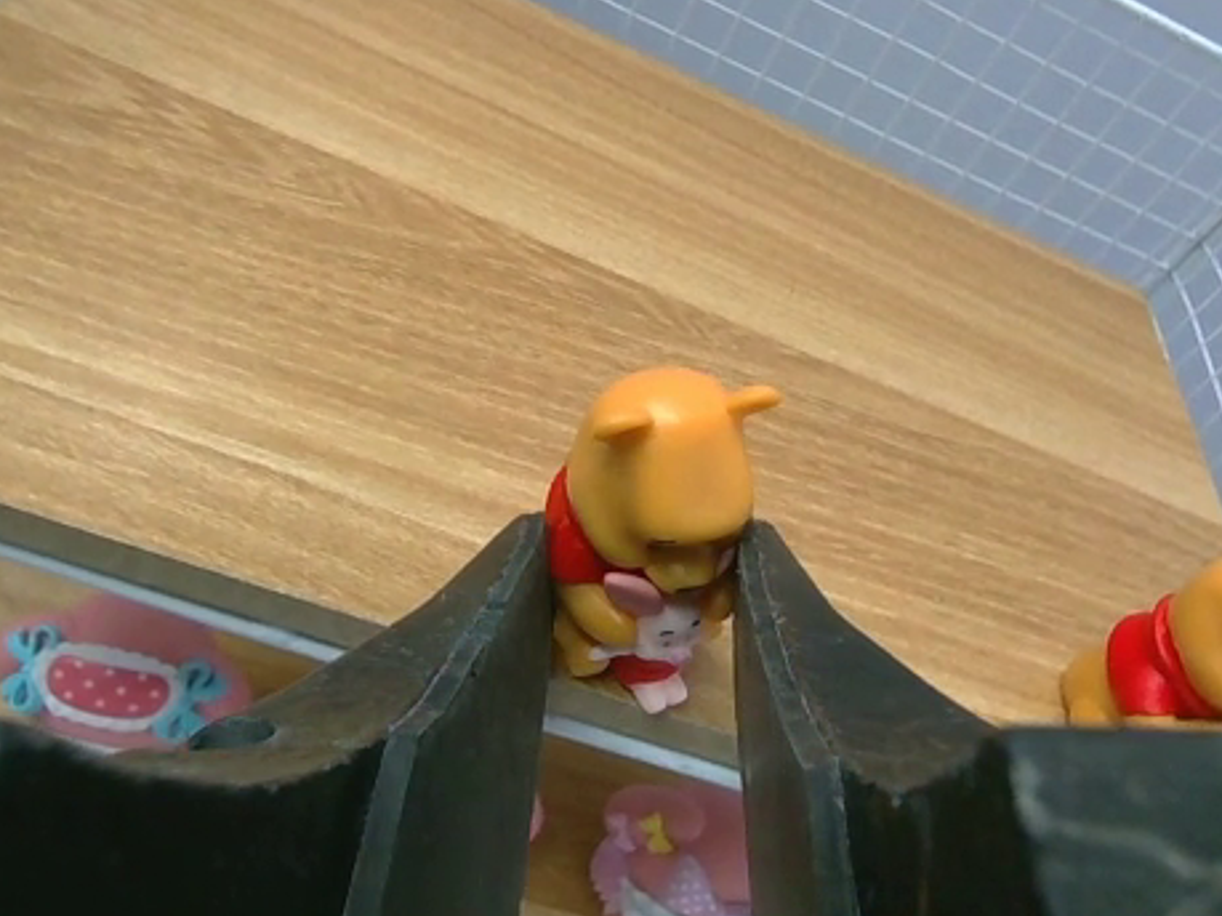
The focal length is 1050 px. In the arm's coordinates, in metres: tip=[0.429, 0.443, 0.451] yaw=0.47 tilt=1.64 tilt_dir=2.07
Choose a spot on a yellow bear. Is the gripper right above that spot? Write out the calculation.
Yellow bear: at (664, 459)
Going straight down, the gripper lands at: (640, 541)
Error right in the image: about -0.006 m, ignoring height (the point only appears right of the landing spot because of the viewpoint)
Error up in the image: about -0.007 m, ignoring height (the point only appears above the landing spot because of the viewpoint)
Image right, in the arm's axes = (cos(yaw), sin(yaw)) = (cos(0.47), sin(0.47)) = (0.892, 0.453)
Image up, in the arm's axes = (-sin(yaw), cos(yaw)) = (-0.453, 0.892)
Move = error right * image right + error up * image up = -0.006 * (0.892, 0.453) + (-0.007) * (-0.453, 0.892) = (-0.002, -0.009) m
Goal = tip + move = (0.429, 0.443) + (-0.002, -0.009) = (0.427, 0.434) m
Distance to move = sqrt((-0.002)^2 + (-0.009)^2) = 0.009 m
Lined up (within 0.02 m)? 0.009 < 0.02, so yes
